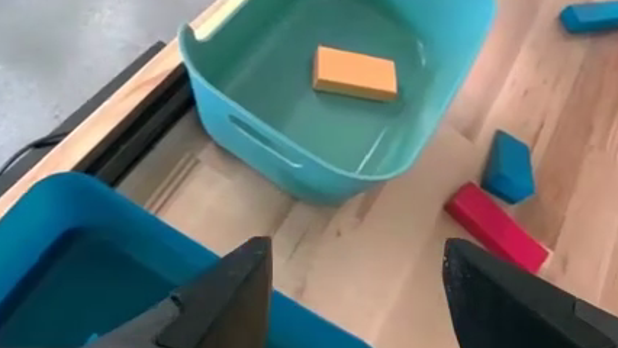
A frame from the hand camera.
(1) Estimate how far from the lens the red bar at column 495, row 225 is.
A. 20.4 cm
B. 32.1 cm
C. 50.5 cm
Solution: B
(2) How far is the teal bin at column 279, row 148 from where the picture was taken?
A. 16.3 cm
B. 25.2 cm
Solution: B
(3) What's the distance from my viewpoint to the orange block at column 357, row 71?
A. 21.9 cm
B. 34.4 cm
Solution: B
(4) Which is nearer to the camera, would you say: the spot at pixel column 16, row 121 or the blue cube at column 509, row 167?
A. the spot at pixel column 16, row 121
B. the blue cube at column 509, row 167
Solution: B
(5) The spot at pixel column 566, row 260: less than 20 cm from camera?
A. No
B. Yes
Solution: A
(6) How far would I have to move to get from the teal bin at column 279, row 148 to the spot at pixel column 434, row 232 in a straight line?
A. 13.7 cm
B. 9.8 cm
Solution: A
